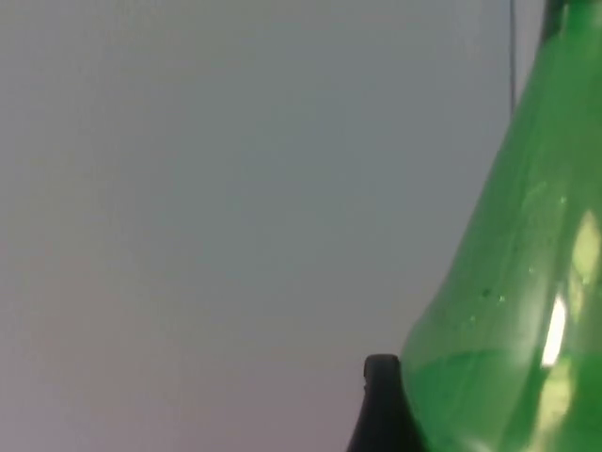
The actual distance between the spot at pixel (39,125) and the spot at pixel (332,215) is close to 13 centimeters.
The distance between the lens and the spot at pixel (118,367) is 25 centimeters.
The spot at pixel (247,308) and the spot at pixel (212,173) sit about 6 centimeters from each other.
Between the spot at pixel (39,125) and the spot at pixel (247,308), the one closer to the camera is the spot at pixel (39,125).
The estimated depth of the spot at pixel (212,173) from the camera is 25 centimeters.
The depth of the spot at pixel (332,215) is 27 centimeters.
